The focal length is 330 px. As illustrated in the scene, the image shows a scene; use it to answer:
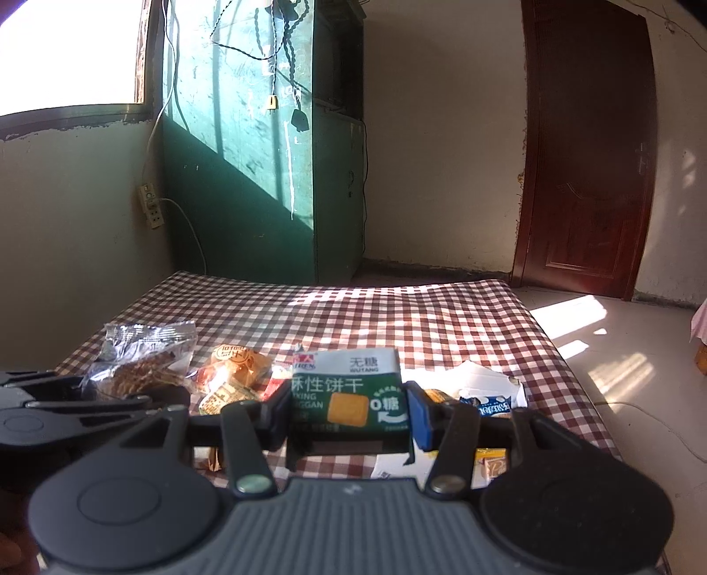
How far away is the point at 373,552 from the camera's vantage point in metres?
0.040

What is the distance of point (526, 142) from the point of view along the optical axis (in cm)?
136.0

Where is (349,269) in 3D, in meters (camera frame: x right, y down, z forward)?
(-0.016, -0.182, 1.483)

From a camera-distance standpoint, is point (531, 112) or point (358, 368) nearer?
point (358, 368)

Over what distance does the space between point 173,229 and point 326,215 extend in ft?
1.869

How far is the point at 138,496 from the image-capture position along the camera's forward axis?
0.145 ft

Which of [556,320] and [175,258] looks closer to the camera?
[175,258]

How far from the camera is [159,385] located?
16.0cm

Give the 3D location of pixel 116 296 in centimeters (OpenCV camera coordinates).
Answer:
(-75.5, -4.4, 85.4)

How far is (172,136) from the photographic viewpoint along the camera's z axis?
0.894 meters

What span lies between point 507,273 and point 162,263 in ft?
5.613

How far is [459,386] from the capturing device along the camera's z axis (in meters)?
0.380

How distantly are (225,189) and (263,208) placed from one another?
0.500 ft

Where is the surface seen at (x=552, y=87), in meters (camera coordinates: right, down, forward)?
(1.028, -1.147, 1.173)

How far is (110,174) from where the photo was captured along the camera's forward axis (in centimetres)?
74.9

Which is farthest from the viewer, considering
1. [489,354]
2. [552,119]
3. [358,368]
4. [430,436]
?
[552,119]

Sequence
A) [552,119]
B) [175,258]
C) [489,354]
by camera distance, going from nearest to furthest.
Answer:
1. [489,354]
2. [175,258]
3. [552,119]

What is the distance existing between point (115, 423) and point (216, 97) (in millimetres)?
1058

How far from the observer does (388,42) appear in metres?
1.233

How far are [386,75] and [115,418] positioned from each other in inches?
68.24

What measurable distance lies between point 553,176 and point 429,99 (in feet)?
2.484

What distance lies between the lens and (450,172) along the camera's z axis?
1.523 m

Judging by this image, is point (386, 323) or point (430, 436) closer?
point (430, 436)
